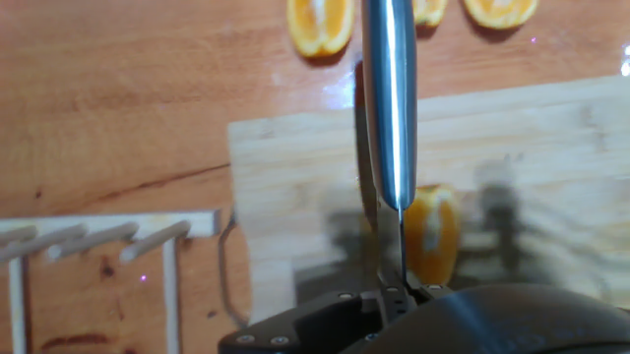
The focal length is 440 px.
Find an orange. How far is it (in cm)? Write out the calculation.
Location: (320, 19)
Opposite edges: (289, 28), (351, 28)
Apparent span = 351 - 289 = 62 px
Actual span ≈ 4.8 cm
Distance = focal length × actual span / apparent span = 440 × 4.8 / 62 = 34.1 cm
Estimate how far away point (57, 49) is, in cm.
37.2
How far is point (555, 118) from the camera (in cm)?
33.6
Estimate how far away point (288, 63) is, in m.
0.361
